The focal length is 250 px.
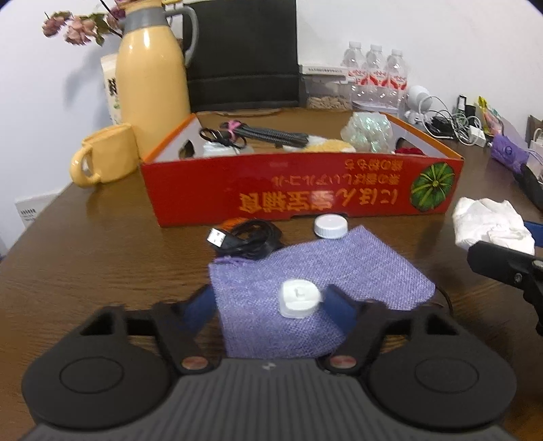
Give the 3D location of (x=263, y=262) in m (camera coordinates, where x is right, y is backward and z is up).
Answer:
(-0.005, -0.191, -0.027)

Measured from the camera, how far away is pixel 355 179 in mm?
218

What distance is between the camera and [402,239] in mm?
216

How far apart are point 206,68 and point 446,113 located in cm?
72.2

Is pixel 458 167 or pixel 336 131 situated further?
pixel 336 131

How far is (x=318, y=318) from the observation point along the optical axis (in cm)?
14.9

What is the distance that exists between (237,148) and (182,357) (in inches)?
9.04

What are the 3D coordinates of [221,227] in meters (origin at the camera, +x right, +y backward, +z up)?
(-0.044, -0.227, -0.001)

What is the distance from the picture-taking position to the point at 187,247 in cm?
21.7

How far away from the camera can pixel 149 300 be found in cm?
16.9

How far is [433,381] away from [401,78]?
28.54 inches

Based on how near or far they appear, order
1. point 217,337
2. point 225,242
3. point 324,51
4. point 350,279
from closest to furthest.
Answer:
1. point 217,337
2. point 350,279
3. point 225,242
4. point 324,51

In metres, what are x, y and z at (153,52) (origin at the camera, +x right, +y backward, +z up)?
(-0.199, -0.324, 0.299)

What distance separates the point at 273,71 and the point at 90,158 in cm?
40.4

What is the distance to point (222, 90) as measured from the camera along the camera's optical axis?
49.8cm

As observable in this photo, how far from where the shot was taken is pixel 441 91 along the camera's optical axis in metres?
0.58

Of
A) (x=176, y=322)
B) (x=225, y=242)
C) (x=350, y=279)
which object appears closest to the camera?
(x=176, y=322)

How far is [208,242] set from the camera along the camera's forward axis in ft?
0.72

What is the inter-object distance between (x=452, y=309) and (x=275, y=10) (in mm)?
587

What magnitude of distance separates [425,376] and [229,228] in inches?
7.46

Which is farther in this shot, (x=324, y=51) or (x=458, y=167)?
(x=324, y=51)

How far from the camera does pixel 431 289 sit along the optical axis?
0.15 meters

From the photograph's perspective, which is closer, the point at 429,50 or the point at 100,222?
the point at 100,222
